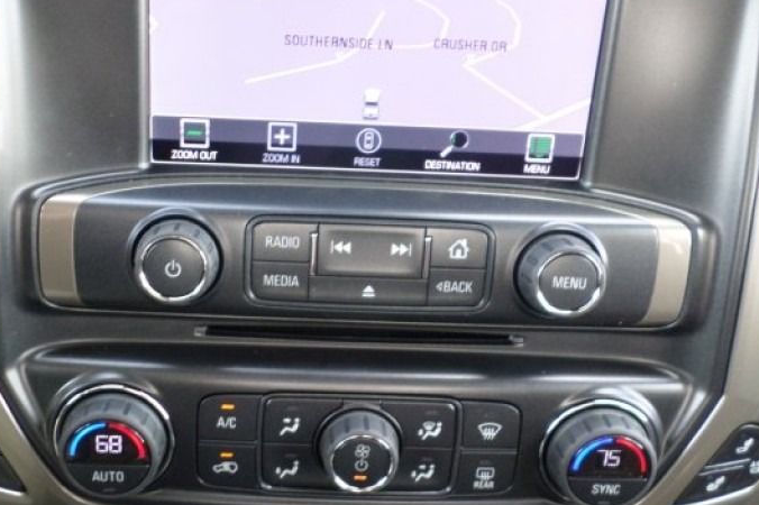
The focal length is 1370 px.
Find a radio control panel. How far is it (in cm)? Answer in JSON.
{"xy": [362, 255], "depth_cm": 51.7}
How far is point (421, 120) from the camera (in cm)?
52.3
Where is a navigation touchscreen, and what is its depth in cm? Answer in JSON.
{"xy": [372, 29], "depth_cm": 50.9}
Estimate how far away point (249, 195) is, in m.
0.52
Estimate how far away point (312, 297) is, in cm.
52.2
